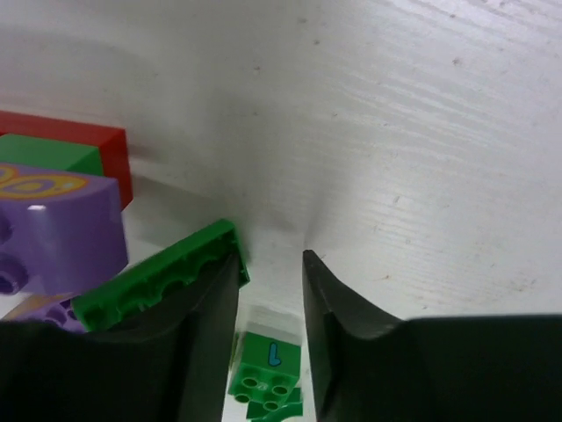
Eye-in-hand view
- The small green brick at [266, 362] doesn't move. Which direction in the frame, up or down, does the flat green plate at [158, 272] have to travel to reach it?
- down
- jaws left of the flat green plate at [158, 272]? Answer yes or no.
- no
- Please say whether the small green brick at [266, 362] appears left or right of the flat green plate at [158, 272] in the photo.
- right
